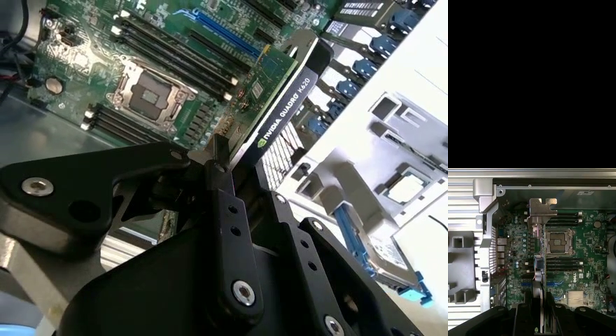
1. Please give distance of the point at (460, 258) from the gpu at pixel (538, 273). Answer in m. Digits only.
0.312
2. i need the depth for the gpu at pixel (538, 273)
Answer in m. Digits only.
0.167
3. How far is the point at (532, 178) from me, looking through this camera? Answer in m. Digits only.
0.235
